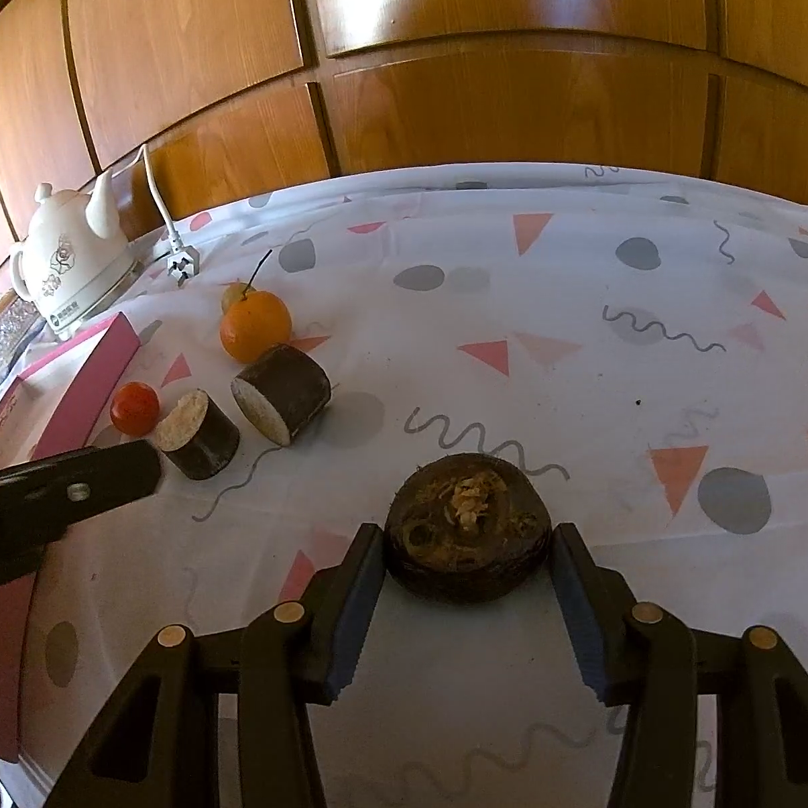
Looking at this photo, is the red fruit seen at column 134, row 410 or the dark round fruit seen at column 466, row 522 farther from where the picture was taken?
=> red fruit
How wide do my fingers need to spread to hold the dark round fruit seen at column 466, row 522 in mm? Leave out the unit.
=> 45
what's the real distance the orange seen at column 257, row 322 to the dark round fruit seen at column 466, row 522
Measure in mm. Leave out the unit.
=> 153
Could you estimate how far the orange seen at column 257, row 322 is from the camera in mm? Leave out the unit.
=> 185
